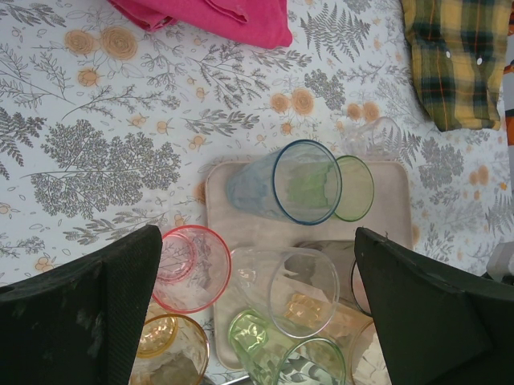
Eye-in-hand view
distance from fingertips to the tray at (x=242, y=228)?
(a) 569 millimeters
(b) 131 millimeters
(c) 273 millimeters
(c) 273 millimeters
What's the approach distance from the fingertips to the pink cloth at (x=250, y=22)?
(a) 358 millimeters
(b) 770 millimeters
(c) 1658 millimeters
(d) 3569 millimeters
(a) 358 millimeters
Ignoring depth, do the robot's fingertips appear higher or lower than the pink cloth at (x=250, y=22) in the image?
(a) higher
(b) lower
(b) lower
